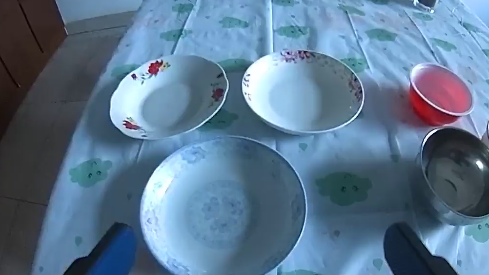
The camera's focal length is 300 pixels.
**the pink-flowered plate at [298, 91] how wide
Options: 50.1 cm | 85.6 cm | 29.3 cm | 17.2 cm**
17.2 cm

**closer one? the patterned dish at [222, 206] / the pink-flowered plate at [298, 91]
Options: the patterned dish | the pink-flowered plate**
the patterned dish

